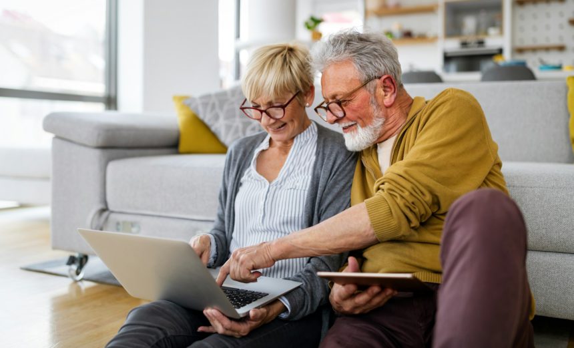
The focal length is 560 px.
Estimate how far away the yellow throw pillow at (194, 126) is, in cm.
268.2
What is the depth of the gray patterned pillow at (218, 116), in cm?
261.9
